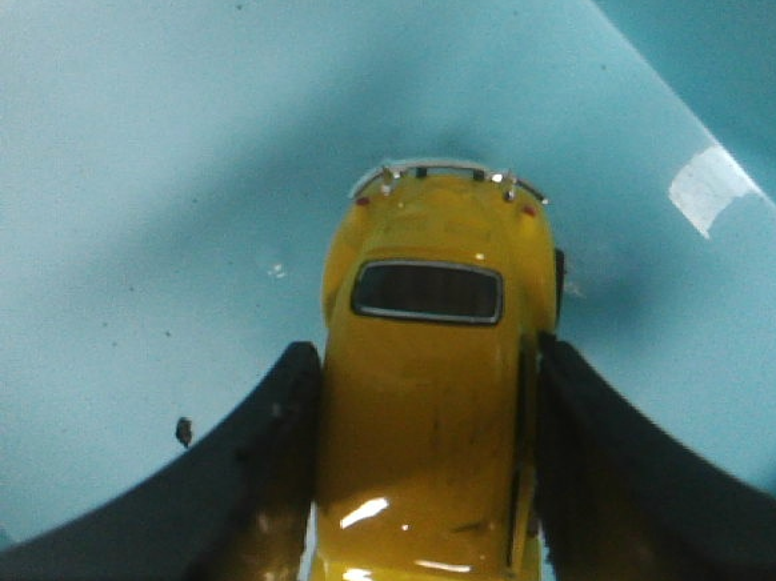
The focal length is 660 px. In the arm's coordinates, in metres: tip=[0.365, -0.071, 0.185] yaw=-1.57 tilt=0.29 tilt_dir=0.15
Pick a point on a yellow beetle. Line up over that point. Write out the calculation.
Yellow beetle: pixel (443, 276)
Where the gripper would land: (425, 423)
Gap right in the image ≈ 0.002 m
Gap up in the image ≈ 0.027 m
Image right, in the arm's axes = (cos(yaw), sin(yaw)) = (cos(-1.57), sin(-1.57)) = (0.001, -1.000)
Image up, in the arm's axes = (-sin(yaw), cos(yaw)) = (1.000, 0.001)
Move = gap right × image right + gap up × image up = 0.002 × (0.001, -1.000) + 0.027 × (1.000, 0.001) = (0.027, -0.002) m
Target = tip + move = (0.365, -0.071) + (0.027, -0.002) = (0.392, -0.073) m
Length of the move = √(0.027² + (-0.002)²) = 0.027 m
Already lined up (within 0.02 m)? 0.027 ≥ 0.02, so no
